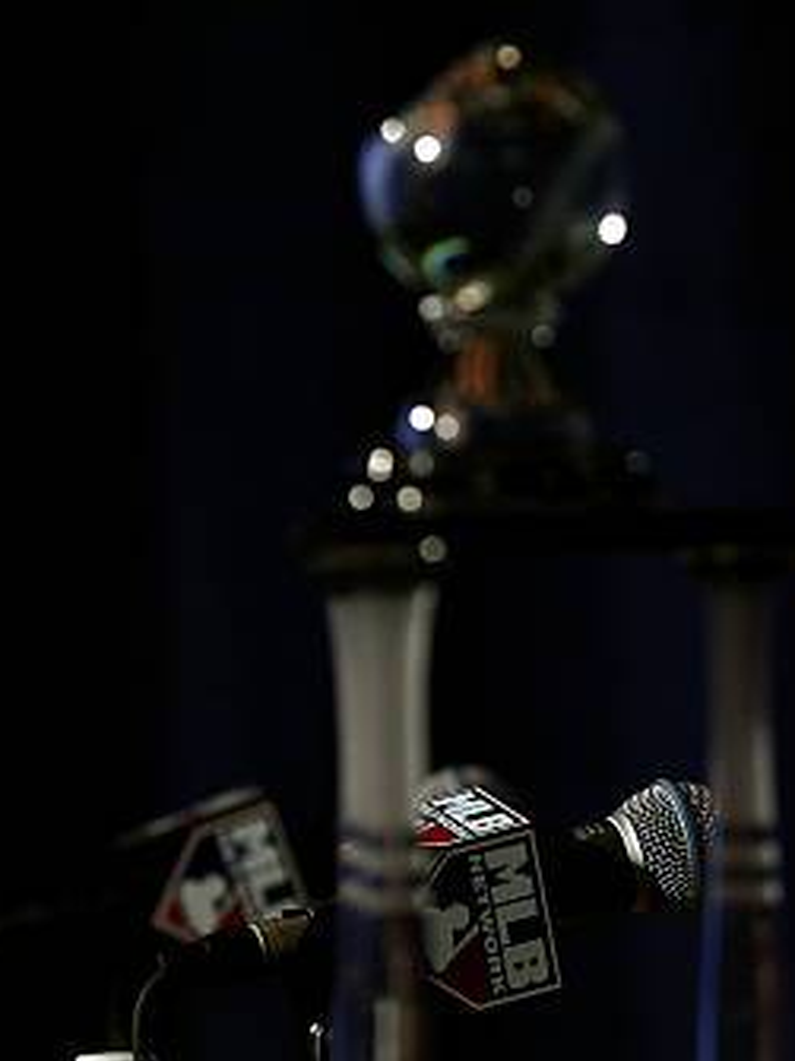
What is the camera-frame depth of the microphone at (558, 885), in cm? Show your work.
Edge pixels: (416, 839), (711, 839)
Real size across the line of sight ≈ 9.5 cm
Size in the image = 711 − 416 = 295 px
Focal length ≈ 10990 px
Distance from the camera = focal length × real size ÷ size in the image = 10990 × 9.5 ÷ 295 = 353.9 cm
